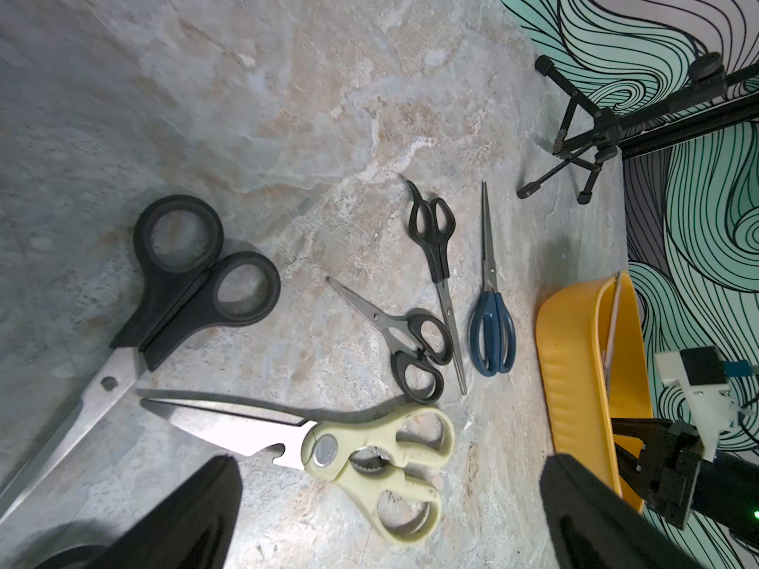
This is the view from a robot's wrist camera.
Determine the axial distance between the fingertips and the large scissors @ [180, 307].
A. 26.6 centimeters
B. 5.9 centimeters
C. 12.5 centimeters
B
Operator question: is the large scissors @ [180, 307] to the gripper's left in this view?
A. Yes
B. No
A
